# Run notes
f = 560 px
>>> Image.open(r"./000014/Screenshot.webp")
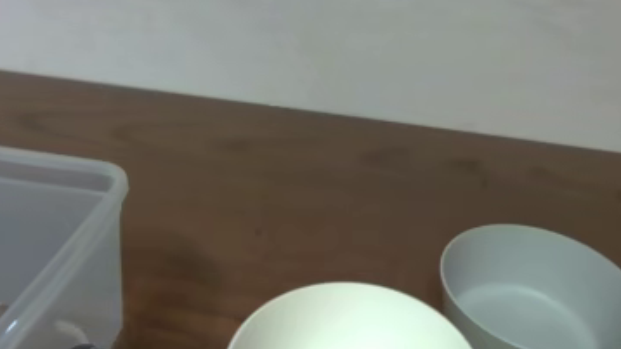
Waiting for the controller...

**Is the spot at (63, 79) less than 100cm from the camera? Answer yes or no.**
yes

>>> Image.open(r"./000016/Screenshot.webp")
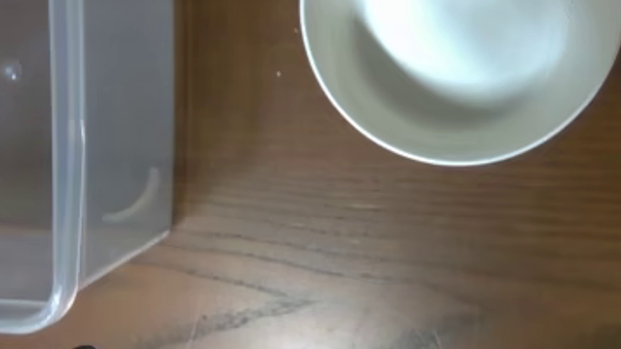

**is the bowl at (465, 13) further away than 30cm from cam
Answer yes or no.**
no

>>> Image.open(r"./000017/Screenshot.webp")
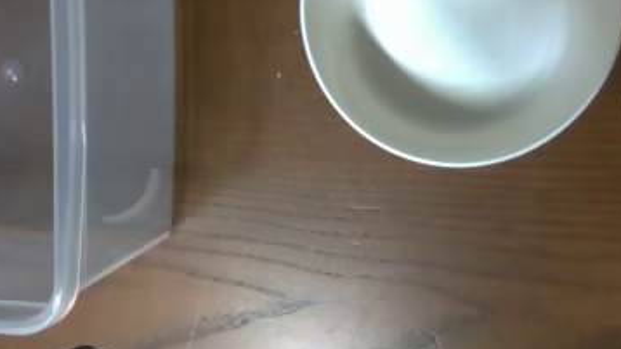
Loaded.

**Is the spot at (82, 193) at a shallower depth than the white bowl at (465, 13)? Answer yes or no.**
yes

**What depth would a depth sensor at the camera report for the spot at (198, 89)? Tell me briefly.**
Somewhere near 27.9cm.

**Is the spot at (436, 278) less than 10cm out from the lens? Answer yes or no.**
no

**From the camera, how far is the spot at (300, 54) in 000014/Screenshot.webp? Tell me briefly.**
58.0cm, roughly.

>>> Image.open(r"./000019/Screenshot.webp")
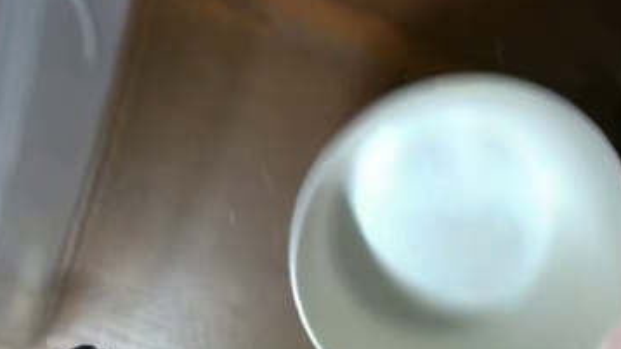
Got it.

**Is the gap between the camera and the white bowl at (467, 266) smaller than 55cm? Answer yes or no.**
yes

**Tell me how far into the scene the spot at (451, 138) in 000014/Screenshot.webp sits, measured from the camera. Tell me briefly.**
Around 57.9cm.

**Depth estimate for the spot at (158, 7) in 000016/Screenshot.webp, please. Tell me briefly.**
Estimated at 27.6cm.

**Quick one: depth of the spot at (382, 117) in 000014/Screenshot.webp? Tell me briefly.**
Maybe 59.8cm.

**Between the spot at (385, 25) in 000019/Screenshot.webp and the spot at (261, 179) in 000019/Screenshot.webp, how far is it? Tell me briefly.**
Roughly 7.7cm in a straight line.

